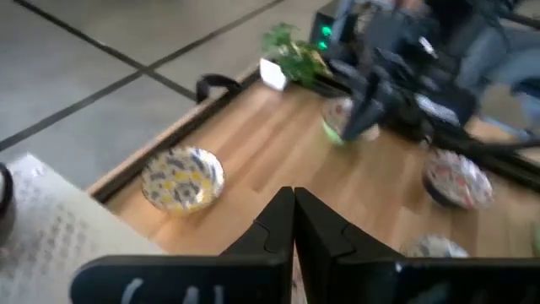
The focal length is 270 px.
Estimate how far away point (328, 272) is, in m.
0.06
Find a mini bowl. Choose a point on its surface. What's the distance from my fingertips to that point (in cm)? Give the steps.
Where the fingertips would meet: at (297, 202), depth ≈ 11.0 cm
Mini bowl: at (432, 246), depth ≈ 40.2 cm
Forward = object depth − fingertip depth = 40.2 − 11.0 = 29.2 cm
Right of the fingertips ≈ 22.8 cm
Down from the fingertips ≈ 11.7 cm
Straight-line distance = √(forward² + right² + down²) = √(29.2² + 22.8² + 11.7²) = 38.9 cm
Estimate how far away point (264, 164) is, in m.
0.52
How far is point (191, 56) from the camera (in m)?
2.20
